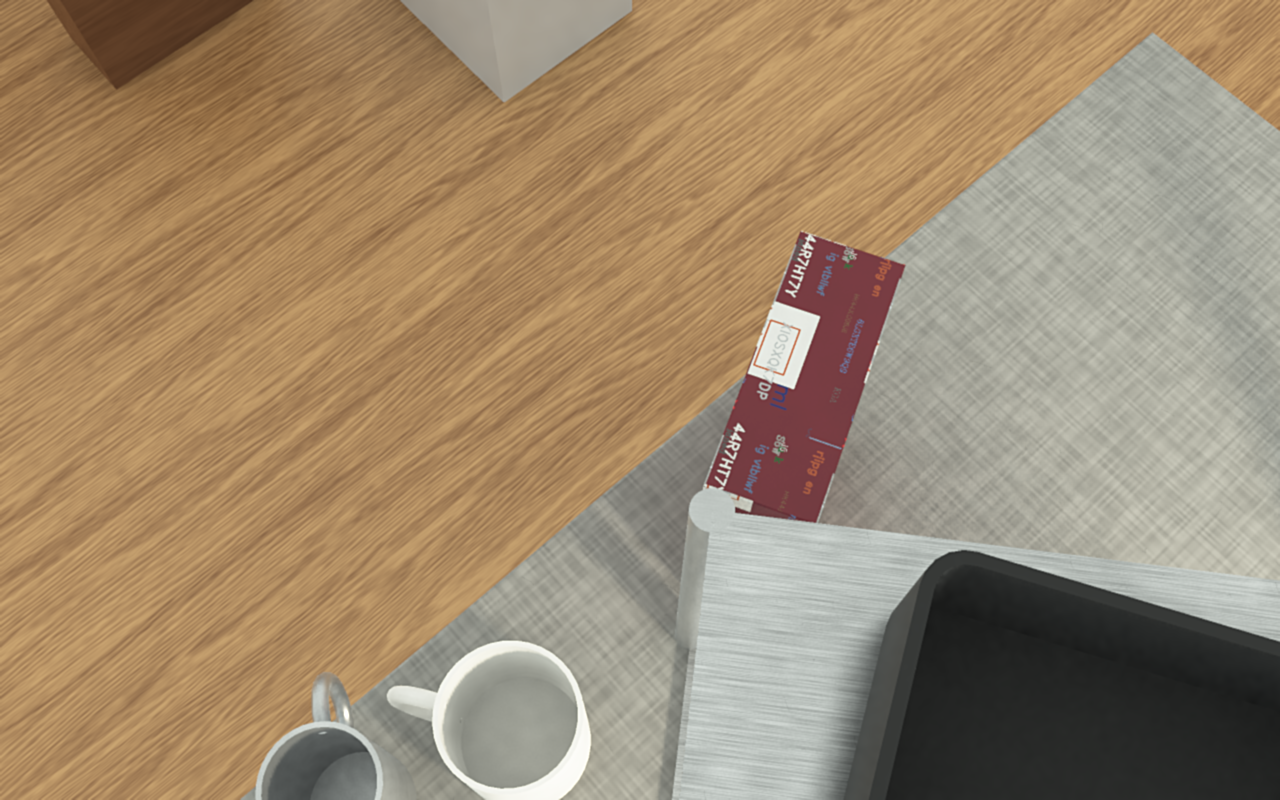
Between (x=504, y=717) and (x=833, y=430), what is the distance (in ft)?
1.002

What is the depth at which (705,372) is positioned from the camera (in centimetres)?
179.0

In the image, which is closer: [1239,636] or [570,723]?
[1239,636]

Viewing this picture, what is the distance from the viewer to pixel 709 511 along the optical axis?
0.584 metres

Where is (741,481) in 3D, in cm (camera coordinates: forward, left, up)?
(63.9, -5.1, -4.1)

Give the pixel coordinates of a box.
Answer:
[805, 380]

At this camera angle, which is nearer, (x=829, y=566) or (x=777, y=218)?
(x=829, y=566)

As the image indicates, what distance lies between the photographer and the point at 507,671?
790 mm

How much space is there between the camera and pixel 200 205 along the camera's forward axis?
74.57 inches

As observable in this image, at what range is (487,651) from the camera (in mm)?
726

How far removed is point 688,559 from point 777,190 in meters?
1.335

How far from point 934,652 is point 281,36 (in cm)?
175.3

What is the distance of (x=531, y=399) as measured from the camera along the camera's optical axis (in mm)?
1774

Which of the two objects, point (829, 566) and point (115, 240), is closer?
point (829, 566)

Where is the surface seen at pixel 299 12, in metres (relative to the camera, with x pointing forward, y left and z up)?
(2.030, 0.543, 0.618)

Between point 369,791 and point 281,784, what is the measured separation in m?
0.079

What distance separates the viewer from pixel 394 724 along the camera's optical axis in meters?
0.809

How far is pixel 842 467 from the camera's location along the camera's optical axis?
875 mm
